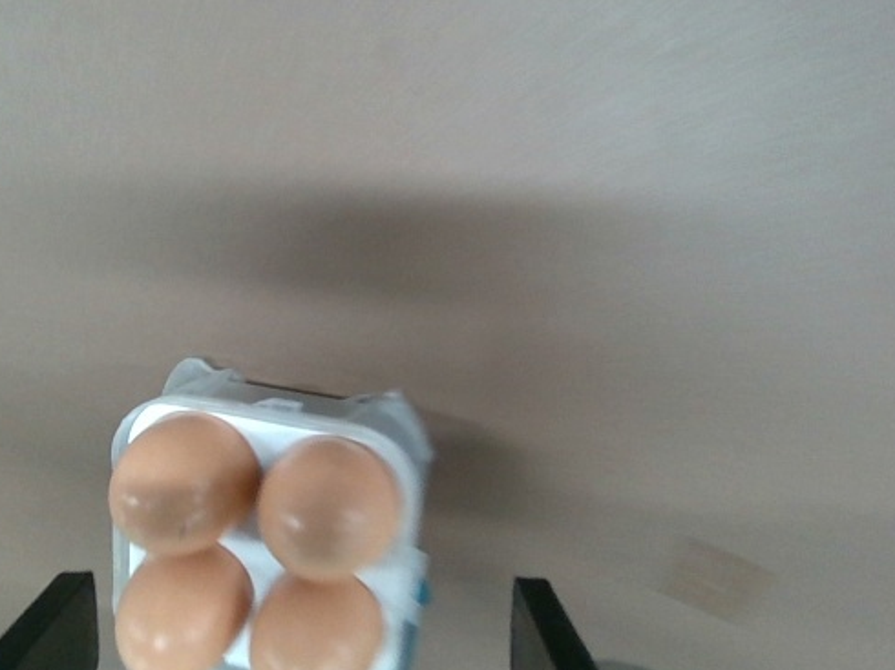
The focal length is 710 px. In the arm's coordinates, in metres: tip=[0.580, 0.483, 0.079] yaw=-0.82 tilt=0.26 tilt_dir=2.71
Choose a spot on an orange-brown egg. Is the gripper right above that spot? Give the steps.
Orange-brown egg: at (318, 632)
Spot straight below the gripper: (340, 535)
Error right in the image: about -0.009 m
Error up in the image: about -0.035 m
Image right, in the arm's axes = (cos(yaw), sin(yaw)) = (cos(-0.82), sin(-0.82)) = (0.682, -0.731)
Image up, in the arm's axes = (-sin(yaw), cos(yaw)) = (0.731, 0.682)
Move = error right * image right + error up * image up = -0.009 * (0.682, -0.731) + (-0.035) * (0.731, 0.682) = (-0.032, -0.017) m
Goal = tip + move = (0.580, 0.483) + (-0.032, -0.017) = (0.548, 0.466) m
Distance to move = sqrt((-0.032)^2 + (-0.017)^2) = 0.036 m
Lined up (within 0.02 m)? 0.036 >= 0.02, so no
